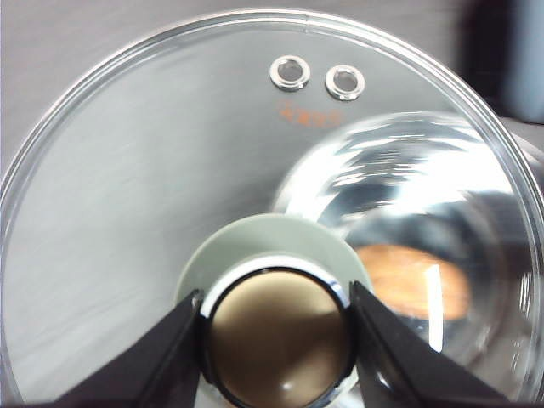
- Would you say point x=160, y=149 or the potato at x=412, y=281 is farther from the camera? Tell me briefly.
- Point x=160, y=149 is more distant.
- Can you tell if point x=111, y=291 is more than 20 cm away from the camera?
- Yes.
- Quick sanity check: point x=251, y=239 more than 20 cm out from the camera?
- No.
